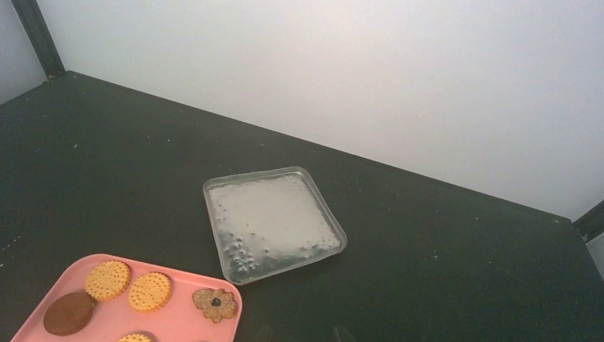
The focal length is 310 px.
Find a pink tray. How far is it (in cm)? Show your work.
Pixel: (176, 323)
Edges: (43, 298), (241, 298)
Apparent size = 241 - 43 = 198 px
Physical size ~ 22.0 cm
Distance = focal length * physical size / apparent size = 310 * 22.0 / 198 = 34.4 cm
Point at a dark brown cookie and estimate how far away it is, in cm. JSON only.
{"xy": [68, 315], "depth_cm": 33.0}
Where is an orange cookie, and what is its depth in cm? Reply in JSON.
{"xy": [107, 279], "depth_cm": 36.9}
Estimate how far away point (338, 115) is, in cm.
59.6
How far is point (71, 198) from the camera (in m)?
0.457
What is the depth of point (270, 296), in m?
0.396
